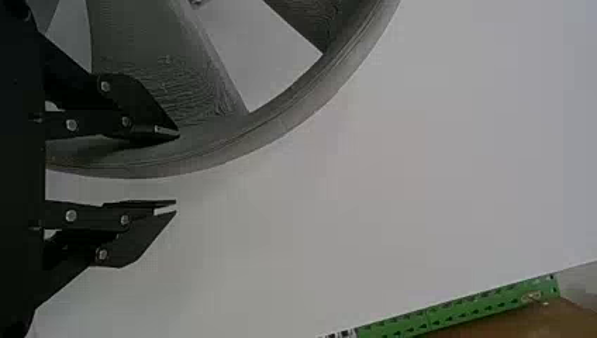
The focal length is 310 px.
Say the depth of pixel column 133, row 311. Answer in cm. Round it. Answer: 24
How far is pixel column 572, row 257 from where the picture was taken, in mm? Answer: 238
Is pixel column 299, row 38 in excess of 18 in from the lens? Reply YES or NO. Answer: NO
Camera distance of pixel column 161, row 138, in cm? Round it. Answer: 13
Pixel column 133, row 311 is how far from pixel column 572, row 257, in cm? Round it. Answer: 35
